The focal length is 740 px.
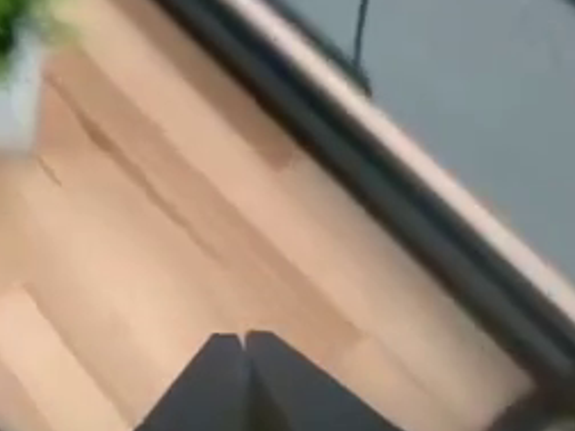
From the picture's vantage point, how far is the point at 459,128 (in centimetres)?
135.9

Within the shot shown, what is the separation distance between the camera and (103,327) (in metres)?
0.290

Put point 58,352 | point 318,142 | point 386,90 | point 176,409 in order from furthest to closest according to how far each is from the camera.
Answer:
point 386,90
point 318,142
point 58,352
point 176,409

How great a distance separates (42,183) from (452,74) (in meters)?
1.191

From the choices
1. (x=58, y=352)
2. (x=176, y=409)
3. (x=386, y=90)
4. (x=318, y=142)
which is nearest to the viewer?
(x=176, y=409)

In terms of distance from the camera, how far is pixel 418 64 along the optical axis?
1.410 metres

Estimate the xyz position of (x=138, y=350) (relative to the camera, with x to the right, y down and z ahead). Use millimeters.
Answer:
(-60, 53, 287)

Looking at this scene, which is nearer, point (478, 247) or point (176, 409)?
point (176, 409)

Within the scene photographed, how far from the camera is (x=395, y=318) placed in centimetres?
30.5

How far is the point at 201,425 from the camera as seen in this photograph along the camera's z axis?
0.073m

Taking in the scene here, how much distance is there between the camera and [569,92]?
141.4cm

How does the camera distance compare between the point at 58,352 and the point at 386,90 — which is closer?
the point at 58,352

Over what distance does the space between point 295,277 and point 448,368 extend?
0.226 ft

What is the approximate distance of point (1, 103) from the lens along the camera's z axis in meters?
0.270

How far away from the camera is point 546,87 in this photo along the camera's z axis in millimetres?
1415

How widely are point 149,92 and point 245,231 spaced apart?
0.082 meters

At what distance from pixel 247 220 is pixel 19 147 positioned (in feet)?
0.341

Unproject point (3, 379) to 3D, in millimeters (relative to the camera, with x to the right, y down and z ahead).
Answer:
(-111, 65, 276)

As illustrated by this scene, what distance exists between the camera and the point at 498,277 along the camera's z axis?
11.71 inches

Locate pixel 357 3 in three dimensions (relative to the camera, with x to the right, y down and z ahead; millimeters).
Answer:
(126, -404, 1461)

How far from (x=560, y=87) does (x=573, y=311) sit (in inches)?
47.79

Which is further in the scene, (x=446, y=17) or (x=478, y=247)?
(x=446, y=17)

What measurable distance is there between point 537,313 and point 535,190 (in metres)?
1.078
